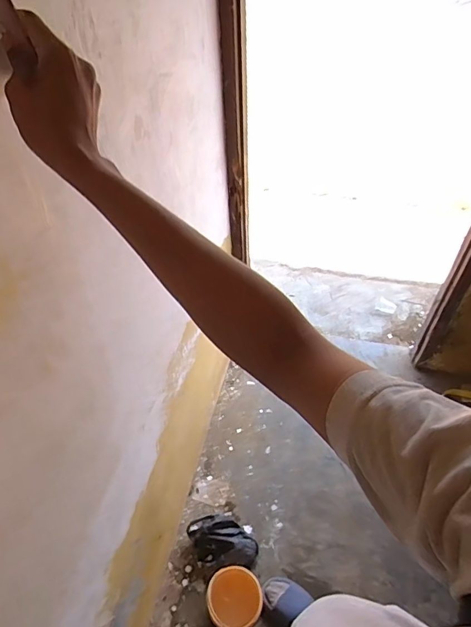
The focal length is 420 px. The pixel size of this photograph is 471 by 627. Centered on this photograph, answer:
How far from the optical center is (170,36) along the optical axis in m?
0.824

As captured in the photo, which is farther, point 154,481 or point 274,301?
point 154,481

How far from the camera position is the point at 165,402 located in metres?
1.177

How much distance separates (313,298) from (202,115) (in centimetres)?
133.2

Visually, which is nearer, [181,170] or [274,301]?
[274,301]

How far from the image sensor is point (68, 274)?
62.9cm

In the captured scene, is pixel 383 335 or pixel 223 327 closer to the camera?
pixel 223 327

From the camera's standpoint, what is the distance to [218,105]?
116.9cm

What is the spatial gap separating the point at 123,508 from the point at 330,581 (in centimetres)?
94.4

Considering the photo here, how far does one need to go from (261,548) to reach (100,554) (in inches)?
32.01

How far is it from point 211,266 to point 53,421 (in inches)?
16.94

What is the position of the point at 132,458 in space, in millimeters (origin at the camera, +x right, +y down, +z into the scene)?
(-243, 344, 1002)

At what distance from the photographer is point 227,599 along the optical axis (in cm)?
128.1

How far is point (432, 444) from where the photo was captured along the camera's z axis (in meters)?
0.252

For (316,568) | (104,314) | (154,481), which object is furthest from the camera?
(316,568)

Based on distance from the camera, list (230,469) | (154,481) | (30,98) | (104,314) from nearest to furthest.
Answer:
(30,98) → (104,314) → (154,481) → (230,469)

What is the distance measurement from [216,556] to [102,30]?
150.9cm

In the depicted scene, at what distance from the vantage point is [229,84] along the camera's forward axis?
116.4 centimetres

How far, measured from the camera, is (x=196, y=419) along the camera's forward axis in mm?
1723

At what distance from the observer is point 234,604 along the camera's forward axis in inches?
49.93

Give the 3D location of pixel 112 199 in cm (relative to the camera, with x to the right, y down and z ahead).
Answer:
(-11.2, -10.4, 38.6)

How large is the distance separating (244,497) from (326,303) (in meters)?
1.055

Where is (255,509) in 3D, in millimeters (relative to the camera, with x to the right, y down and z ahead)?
(76, 740, 1596)
